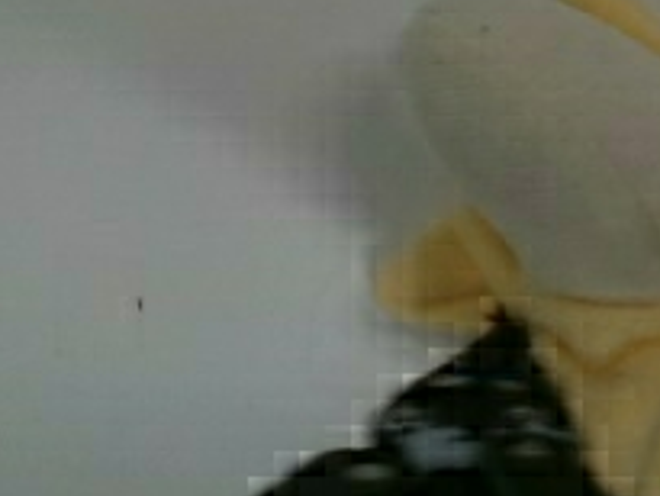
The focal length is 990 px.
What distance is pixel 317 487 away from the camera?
0.345 feet

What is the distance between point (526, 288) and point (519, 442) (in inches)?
2.63

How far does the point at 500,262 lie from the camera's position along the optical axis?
0.591 ft

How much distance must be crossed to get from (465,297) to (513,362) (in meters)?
0.044

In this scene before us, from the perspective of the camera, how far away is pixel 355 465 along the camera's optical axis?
0.108 metres

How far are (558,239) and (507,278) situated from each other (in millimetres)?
13

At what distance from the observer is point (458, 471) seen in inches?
4.37

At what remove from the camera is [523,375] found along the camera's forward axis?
135 mm

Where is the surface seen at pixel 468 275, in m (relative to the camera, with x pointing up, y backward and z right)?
(-0.005, -0.183, 0.026)

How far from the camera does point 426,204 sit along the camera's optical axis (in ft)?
0.614

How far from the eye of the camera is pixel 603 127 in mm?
169

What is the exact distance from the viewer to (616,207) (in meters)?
0.167

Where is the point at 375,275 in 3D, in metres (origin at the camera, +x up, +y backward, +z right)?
(-0.005, -0.187, 0.009)

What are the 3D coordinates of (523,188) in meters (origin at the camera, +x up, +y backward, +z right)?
(0.011, -0.174, 0.034)

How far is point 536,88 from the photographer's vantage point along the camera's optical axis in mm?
172

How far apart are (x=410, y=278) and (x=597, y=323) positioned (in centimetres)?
3.7
